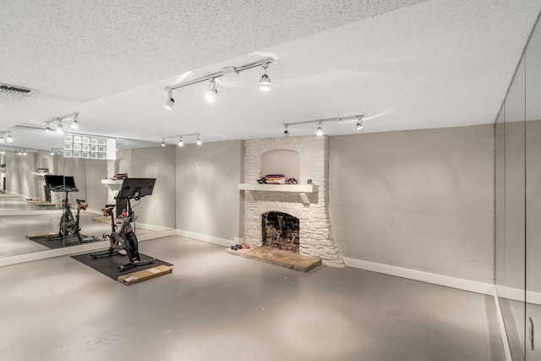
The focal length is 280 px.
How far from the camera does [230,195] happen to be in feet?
21.2

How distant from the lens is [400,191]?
15.4 ft

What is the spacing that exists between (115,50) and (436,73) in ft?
7.40

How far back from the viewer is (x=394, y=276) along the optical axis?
4.72 m

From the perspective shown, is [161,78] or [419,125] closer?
[161,78]

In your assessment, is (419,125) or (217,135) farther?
(217,135)

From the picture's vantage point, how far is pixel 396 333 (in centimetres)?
297

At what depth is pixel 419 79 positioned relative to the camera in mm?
2336

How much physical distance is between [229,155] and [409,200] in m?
3.87

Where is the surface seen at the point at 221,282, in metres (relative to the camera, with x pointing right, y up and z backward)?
(-0.75, -1.58, -4.29)

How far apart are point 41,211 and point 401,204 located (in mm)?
6992

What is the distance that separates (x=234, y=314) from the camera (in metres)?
3.31

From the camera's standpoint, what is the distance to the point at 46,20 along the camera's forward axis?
1203 mm

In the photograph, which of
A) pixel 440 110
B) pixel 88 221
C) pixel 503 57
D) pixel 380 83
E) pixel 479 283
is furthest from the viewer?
pixel 88 221

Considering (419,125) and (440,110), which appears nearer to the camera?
(440,110)

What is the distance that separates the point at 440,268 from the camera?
4355 mm

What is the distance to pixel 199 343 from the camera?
2.74 meters

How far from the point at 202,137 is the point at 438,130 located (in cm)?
445

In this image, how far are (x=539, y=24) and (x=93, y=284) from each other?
5305 mm

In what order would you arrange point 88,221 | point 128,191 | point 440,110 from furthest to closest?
point 88,221 → point 128,191 → point 440,110

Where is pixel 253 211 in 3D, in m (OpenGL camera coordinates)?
(-0.39, -0.70, -6.25)

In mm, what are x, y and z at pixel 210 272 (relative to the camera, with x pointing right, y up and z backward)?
(-1013, -1566, -4727)

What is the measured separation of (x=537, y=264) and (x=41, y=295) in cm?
510
